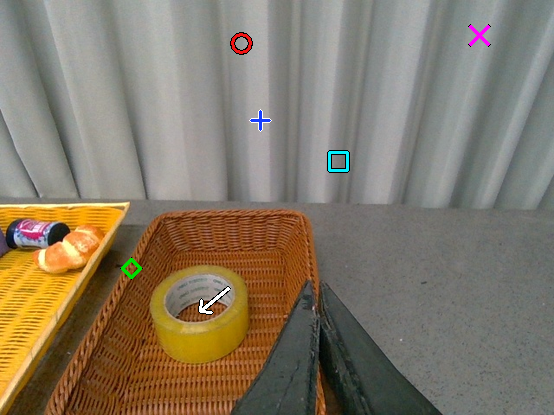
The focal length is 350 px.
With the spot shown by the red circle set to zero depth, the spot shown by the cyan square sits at 11.1 cm.
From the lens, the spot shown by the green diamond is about 43.7 cm away.
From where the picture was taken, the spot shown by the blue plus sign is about 64.3 cm away.
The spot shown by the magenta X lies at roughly 55.2 cm from the camera.
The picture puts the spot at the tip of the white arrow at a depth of 44.6 cm.
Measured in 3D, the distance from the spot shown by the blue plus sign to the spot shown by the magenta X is 38.7 cm.
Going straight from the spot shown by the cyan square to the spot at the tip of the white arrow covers 40.7 cm.
